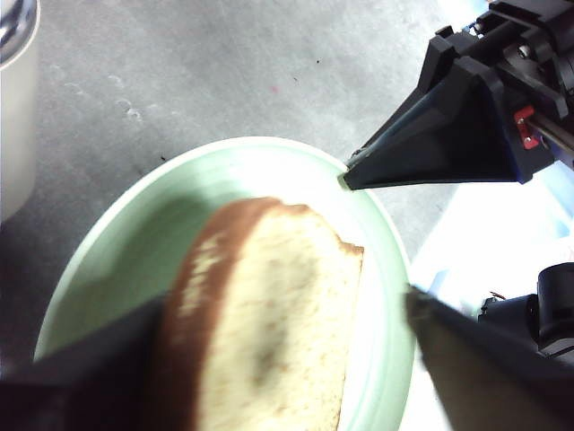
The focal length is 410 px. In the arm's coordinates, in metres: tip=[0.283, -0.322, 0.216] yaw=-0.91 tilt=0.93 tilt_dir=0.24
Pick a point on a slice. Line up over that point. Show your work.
Slice: pixel (269, 341)
Spot straight below the gripper: (293, 298)
Offset right in the image: about -0.017 m
Offset up in the image: about -0.017 m
Image right, in the arm's axes = (cos(yaw), sin(yaw)) = (cos(-0.91), sin(-0.91)) = (0.614, -0.790)
Image up, in the arm's axes = (-sin(yaw), cos(yaw)) = (0.790, 0.614)
Move = offset right * image right + offset up * image up = -0.017 * (0.614, -0.790) + (-0.017) * (0.790, 0.614) = (-0.024, 0.003) m
New position = tip + move = (0.283, -0.322) + (-0.024, 0.003) = (0.259, -0.319) m
Length of the move = sqrt((-0.024)^2 + 0.003^2) = 0.024 m
Already lined up (within 0.02 m)? 0.024 >= 0.02, so no
